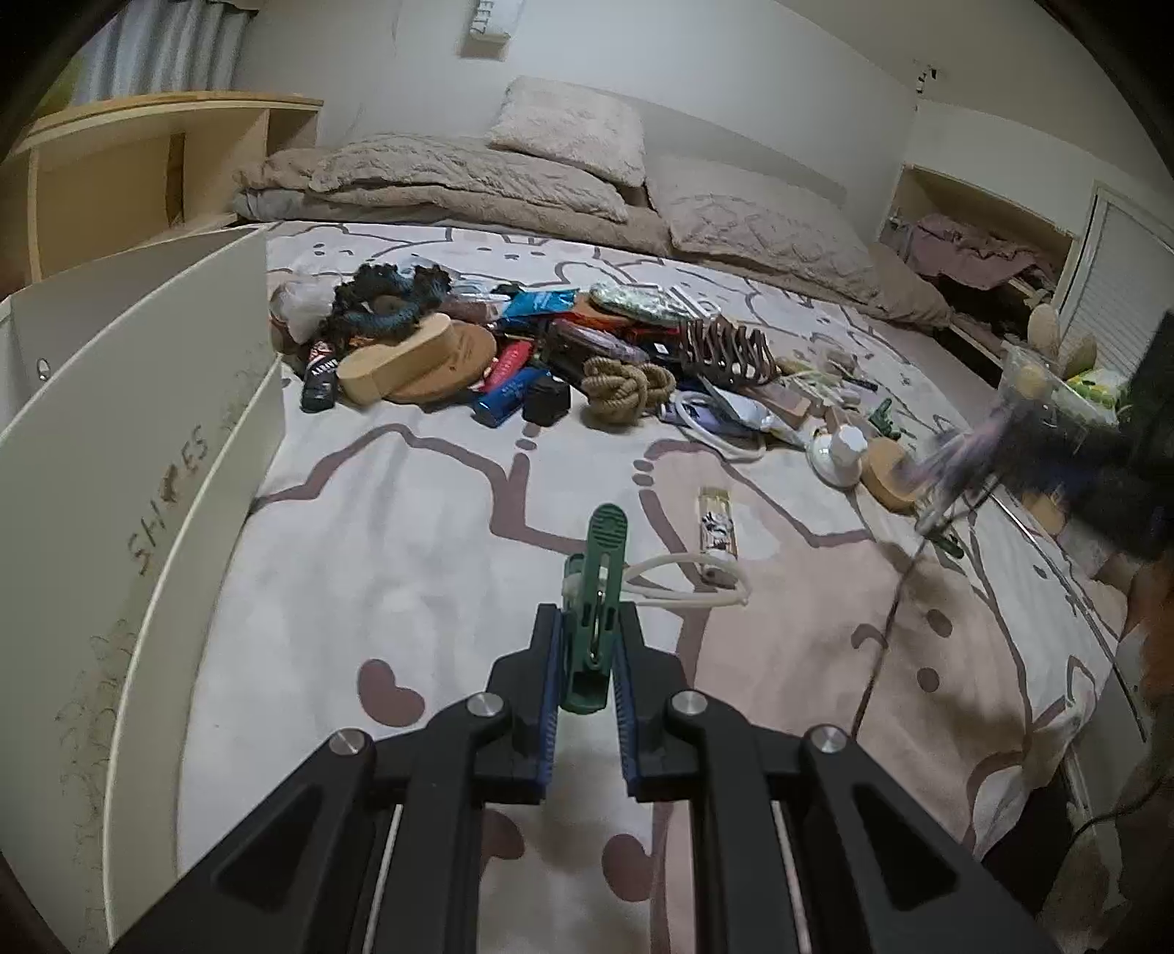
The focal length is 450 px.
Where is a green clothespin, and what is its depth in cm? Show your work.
Position in the image: (588, 604)
Edge pixels: (580, 713), (599, 506)
Span in pixels = √((599 − 580)² + (713 − 506)²) = 208 px
Physical span ≈ 5.4 cm
Depth = focal length × physical span ÷ span in pixels = 450 × 5.4 ÷ 208 = 11.7 cm
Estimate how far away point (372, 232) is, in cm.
60.2
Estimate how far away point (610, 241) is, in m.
0.804
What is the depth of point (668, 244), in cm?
84.4
